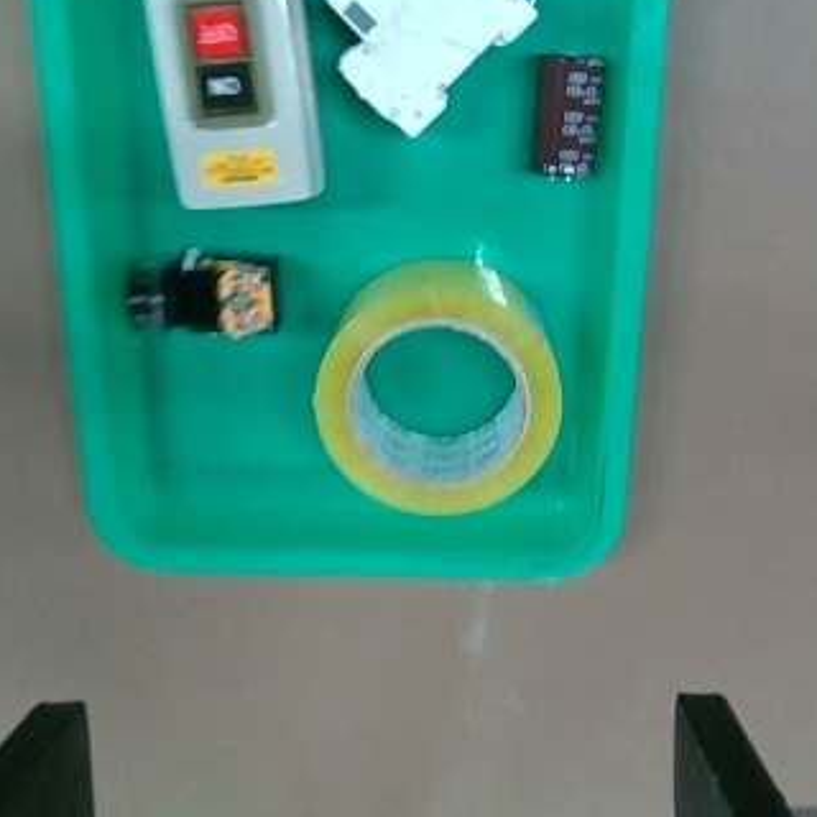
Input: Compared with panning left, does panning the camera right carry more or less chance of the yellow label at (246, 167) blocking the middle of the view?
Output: less
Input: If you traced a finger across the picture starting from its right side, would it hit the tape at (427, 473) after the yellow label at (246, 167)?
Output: no
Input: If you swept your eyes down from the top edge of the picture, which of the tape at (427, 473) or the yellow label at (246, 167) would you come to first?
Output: the yellow label
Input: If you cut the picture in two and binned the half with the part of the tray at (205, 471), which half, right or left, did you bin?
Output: left
